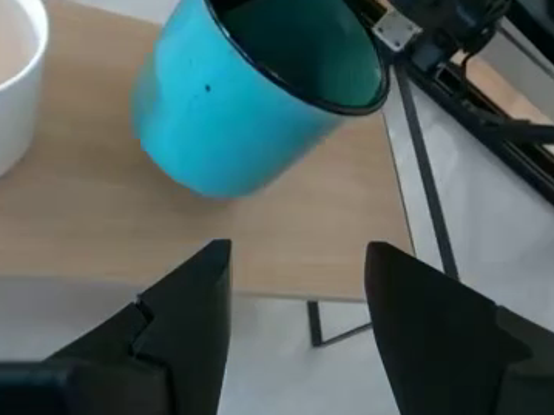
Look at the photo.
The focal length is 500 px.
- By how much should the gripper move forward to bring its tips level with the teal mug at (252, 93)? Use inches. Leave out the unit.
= 4.1
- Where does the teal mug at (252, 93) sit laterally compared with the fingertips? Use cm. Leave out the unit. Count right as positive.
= -1.2
